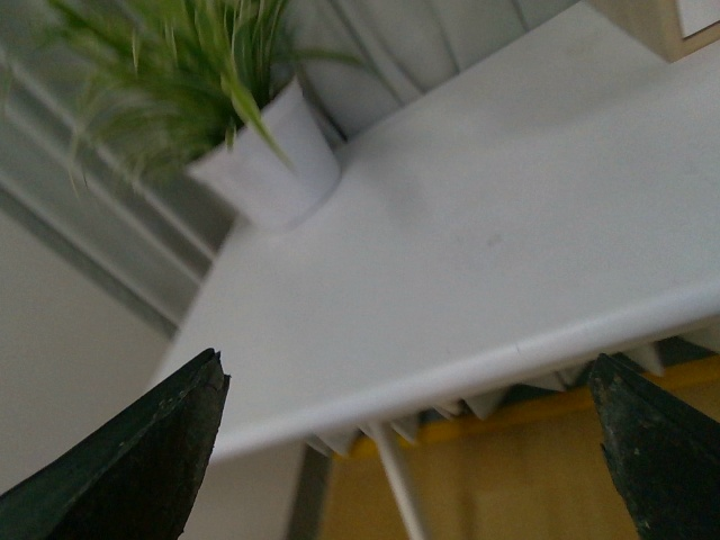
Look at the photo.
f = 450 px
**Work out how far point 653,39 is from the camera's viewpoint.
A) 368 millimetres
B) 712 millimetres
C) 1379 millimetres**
A)

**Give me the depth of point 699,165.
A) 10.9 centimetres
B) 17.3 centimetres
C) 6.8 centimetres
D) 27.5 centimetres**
D)

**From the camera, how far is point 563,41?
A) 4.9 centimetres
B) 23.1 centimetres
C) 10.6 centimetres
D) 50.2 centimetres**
D)

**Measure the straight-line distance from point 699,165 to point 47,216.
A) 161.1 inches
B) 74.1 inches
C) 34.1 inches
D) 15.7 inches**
C)

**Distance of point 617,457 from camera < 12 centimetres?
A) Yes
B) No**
A)

